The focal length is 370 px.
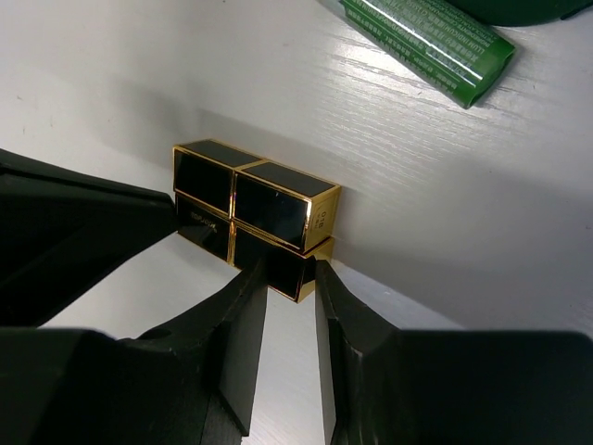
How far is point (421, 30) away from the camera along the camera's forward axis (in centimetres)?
9.5

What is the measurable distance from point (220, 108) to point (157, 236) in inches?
2.59

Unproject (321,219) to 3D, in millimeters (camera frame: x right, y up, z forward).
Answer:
(6, 0, 137)

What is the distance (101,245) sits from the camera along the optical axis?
0.15 m

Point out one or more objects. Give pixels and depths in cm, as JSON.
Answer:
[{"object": "green tube", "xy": [426, 42], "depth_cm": 9.5}]

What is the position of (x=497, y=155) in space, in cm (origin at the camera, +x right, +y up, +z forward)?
(5.8, 1.9, 10.9)

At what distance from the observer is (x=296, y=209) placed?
0.426 ft

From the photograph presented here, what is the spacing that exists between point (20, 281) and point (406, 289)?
5.94 inches

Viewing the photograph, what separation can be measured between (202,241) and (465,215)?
0.11 metres

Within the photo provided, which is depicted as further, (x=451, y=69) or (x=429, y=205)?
(x=429, y=205)

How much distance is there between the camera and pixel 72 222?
0.469 feet

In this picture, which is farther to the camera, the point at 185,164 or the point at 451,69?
the point at 185,164

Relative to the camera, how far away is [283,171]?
0.486 feet

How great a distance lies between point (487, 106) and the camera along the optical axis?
106 mm

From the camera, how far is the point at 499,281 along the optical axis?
0.12 m

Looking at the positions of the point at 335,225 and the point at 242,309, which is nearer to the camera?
the point at 242,309

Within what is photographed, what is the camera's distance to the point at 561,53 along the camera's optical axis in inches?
3.68

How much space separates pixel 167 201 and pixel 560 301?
0.519 ft
